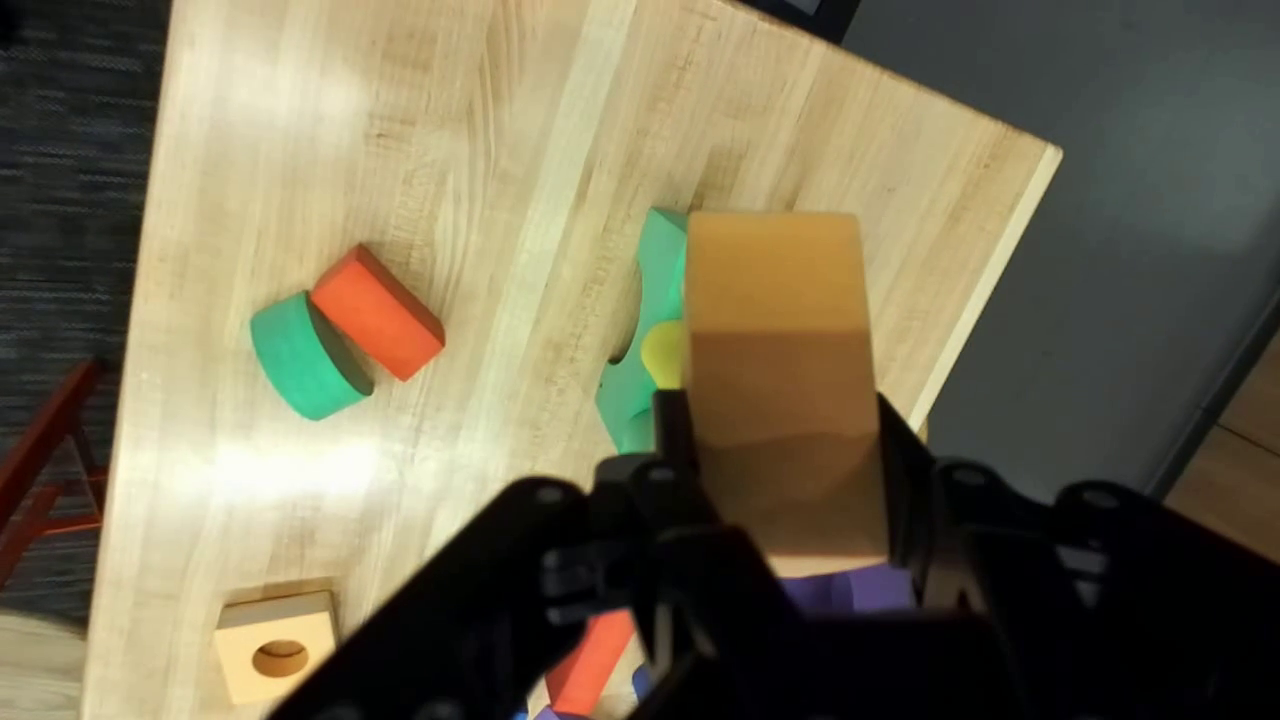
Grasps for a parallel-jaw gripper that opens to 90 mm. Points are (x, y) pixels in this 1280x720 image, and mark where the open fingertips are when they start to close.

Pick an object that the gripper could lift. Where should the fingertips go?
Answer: [[335, 245], [449, 334]]

